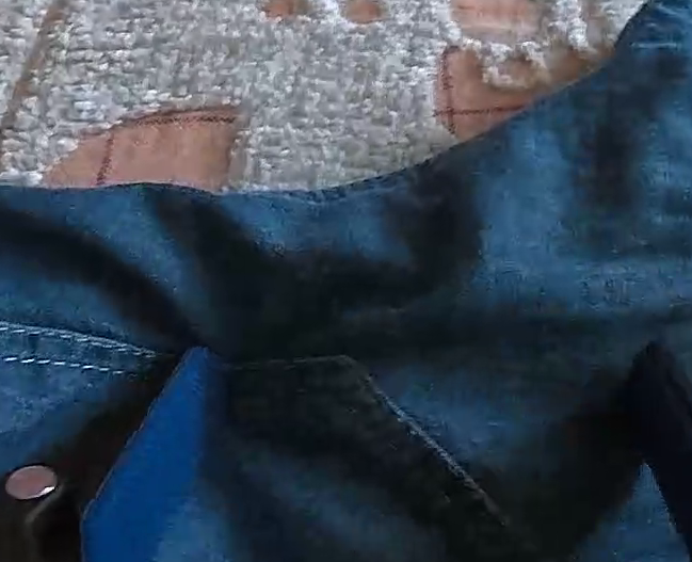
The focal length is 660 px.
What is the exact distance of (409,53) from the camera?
0.157 m

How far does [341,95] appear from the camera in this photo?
0.149 metres

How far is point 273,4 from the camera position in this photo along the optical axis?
0.532ft

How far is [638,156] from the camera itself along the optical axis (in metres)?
0.123

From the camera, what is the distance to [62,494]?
7.2 centimetres

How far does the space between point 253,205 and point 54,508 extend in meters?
0.061

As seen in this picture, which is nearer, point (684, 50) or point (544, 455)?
point (544, 455)

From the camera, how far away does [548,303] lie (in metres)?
0.111

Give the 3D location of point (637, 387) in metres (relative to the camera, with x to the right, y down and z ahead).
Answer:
(0.048, 0.019, 0.103)

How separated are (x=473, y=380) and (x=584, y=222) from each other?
0.037 meters

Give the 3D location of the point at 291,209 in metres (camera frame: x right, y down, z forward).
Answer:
(-0.009, -0.012, 0.114)

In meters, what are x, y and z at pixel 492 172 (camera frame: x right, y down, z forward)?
(0.027, -0.020, 0.117)

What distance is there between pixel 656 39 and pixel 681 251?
0.057 metres

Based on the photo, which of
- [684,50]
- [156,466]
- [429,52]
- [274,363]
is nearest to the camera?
[156,466]

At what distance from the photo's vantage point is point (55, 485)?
73 millimetres

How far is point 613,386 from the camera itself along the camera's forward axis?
0.109 meters

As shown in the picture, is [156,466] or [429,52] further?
[429,52]

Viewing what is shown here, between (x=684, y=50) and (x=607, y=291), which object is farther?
(x=684, y=50)

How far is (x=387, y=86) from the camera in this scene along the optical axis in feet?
0.496

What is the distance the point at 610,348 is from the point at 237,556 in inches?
2.87

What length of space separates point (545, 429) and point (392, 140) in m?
0.072

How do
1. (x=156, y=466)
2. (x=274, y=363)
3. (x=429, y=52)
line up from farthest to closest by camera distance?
(x=429, y=52) → (x=274, y=363) → (x=156, y=466)

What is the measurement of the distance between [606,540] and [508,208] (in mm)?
62
